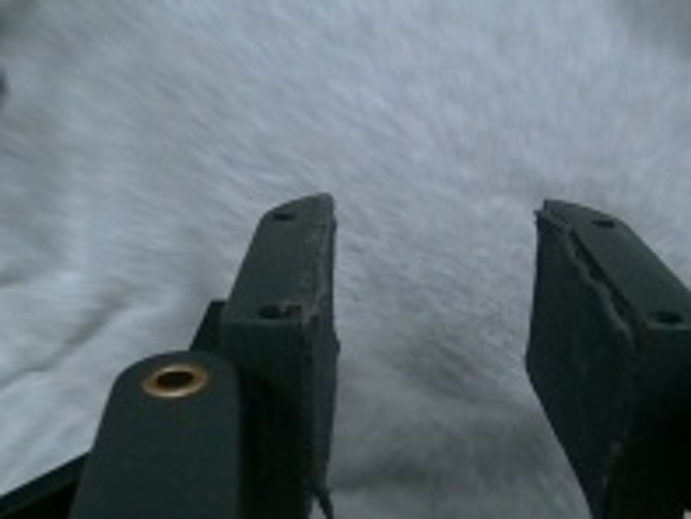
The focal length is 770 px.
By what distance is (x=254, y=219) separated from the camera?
17.6cm

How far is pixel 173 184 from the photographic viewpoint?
0.181 metres

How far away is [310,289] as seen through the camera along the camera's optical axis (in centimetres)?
8.1

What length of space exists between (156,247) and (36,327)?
30mm

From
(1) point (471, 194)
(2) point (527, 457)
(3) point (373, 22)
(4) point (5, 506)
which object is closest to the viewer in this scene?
(4) point (5, 506)

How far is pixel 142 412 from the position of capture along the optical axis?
0.067m

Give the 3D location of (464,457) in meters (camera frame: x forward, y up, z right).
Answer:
(0.146, -0.038, 0.023)

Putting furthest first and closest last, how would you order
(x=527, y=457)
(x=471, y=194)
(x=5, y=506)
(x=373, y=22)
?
1. (x=373, y=22)
2. (x=471, y=194)
3. (x=527, y=457)
4. (x=5, y=506)

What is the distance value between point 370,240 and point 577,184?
0.047 m

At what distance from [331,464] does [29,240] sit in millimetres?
87

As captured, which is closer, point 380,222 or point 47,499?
point 47,499

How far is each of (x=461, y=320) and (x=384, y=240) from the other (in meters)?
0.025

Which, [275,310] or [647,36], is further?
[647,36]

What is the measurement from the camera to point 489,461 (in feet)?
0.477

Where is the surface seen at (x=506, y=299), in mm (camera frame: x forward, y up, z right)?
(160, -8, 34)

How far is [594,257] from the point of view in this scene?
0.087m

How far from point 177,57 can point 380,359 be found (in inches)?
3.73

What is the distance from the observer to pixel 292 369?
0.248 feet

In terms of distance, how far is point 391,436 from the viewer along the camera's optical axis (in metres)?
0.149

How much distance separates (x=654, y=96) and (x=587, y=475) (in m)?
0.117

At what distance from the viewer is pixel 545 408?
0.098 metres

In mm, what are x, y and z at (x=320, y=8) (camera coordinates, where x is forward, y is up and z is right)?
(192, 64, -6)

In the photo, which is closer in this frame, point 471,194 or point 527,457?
point 527,457
